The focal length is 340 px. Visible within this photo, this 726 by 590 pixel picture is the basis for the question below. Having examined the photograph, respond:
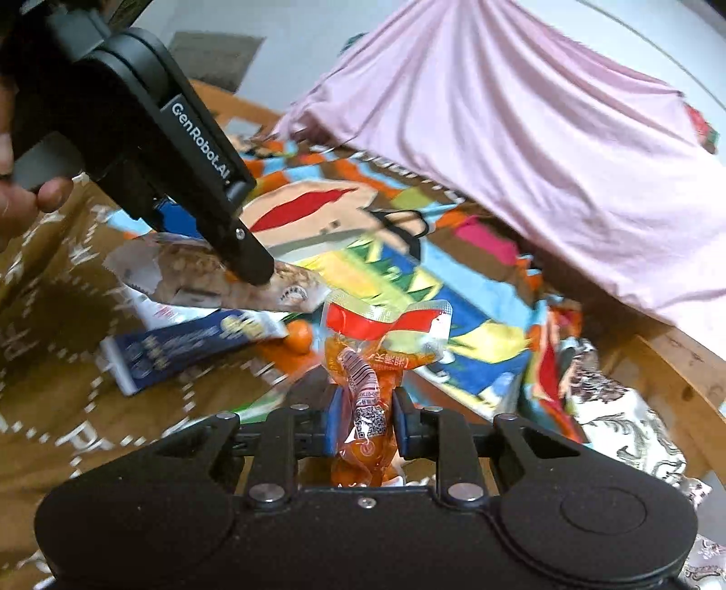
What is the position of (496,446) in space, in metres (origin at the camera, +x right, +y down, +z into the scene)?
(0.036, 0.037, 0.085)

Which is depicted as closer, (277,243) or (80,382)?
(80,382)

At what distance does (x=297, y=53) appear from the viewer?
3.769 ft

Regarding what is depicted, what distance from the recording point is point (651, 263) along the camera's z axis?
53.4 centimetres

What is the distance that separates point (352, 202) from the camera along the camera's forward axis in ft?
2.082

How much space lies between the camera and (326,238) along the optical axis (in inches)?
20.97

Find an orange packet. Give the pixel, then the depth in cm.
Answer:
[363,377], 13.4 cm

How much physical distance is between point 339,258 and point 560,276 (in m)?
0.528

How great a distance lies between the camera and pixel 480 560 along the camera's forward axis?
0.038m

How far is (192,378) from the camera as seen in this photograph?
22.2cm

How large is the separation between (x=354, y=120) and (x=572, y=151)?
2.039 ft

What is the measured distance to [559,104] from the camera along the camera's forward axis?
649 mm

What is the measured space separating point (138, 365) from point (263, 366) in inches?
4.34

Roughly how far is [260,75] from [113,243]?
143.1 cm

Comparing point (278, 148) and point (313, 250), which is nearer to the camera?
point (313, 250)

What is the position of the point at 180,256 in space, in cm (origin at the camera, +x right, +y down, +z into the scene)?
(-8.5, -2.6, 13.6)

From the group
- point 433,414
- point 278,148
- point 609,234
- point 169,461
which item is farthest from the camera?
point 278,148

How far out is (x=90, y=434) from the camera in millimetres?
142
